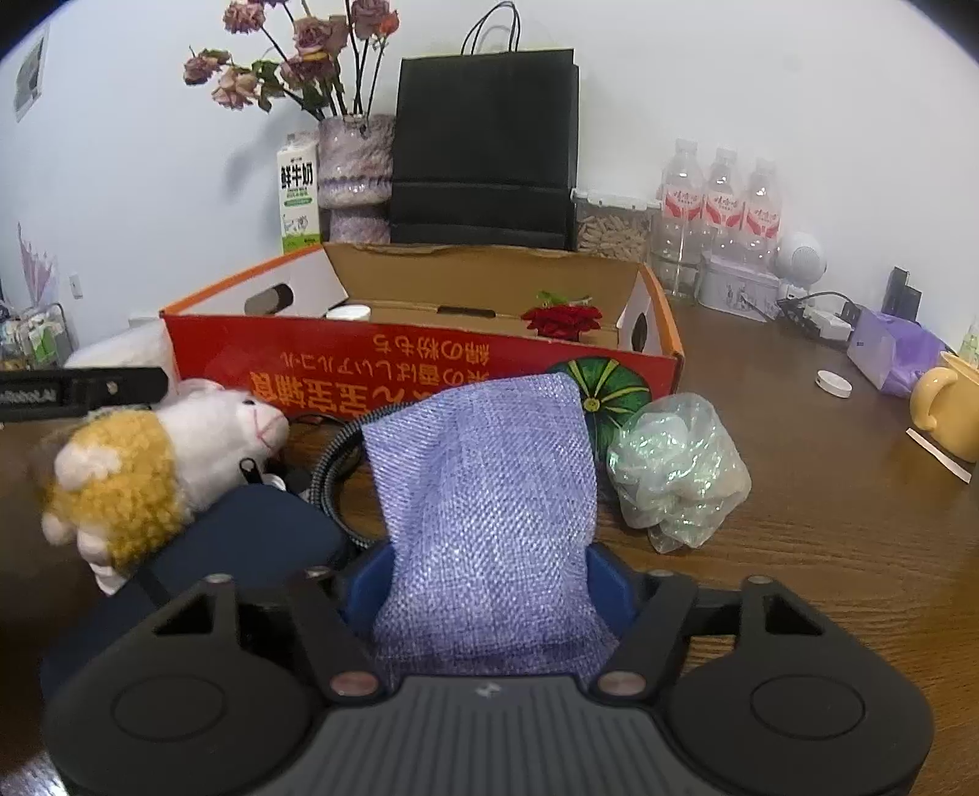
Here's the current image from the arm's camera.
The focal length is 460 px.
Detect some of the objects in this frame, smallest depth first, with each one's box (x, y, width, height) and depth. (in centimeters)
1. sheep plush toy: [42, 389, 246, 205]; 12.2 cm
2. iridescent plastic bag: [607, 393, 144, 160]; 16.4 cm
3. red cardboard box: [162, 244, 521, 209]; 21.4 cm
4. red fabric rose: [521, 304, 81, 38]; 34.1 cm
5. clear plastic bottle: [741, 159, 40, 112]; 50.9 cm
6. clear plastic bottle: [703, 148, 41, 115]; 51.3 cm
7. black paper bag: [390, 50, 188, 199]; 51.4 cm
8. clear plastic bottle: [654, 139, 50, 157]; 51.7 cm
9. flower vase: [318, 115, 76, 128]; 54.2 cm
10. milk carton: [277, 134, 44, 119]; 58.8 cm

